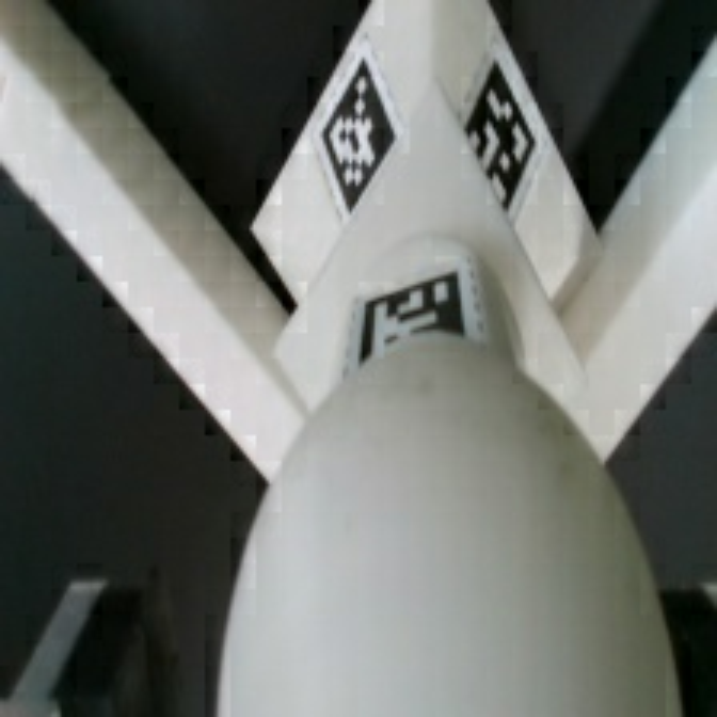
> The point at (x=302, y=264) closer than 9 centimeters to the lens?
No.
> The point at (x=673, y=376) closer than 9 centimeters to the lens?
No.
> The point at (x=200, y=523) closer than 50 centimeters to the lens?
Yes.
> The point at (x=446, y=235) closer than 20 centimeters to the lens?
Yes.
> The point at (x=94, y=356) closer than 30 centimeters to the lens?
Yes.
